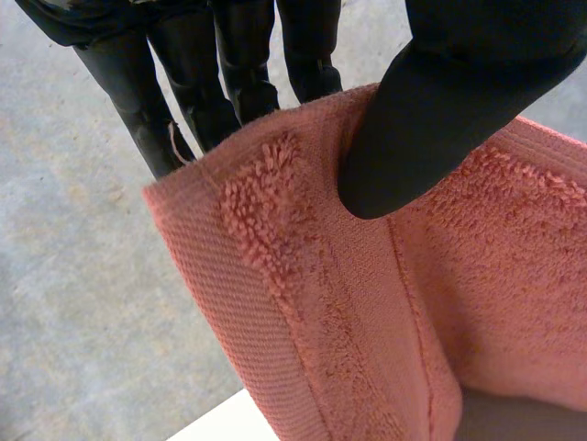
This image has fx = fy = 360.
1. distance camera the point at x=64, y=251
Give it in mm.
585 millimetres
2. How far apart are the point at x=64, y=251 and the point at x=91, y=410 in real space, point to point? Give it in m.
0.265 metres
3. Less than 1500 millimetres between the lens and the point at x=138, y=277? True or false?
true
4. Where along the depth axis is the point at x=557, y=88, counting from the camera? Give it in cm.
88.8 centimetres
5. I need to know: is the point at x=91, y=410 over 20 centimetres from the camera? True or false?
true
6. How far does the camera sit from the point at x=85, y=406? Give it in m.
0.585 metres
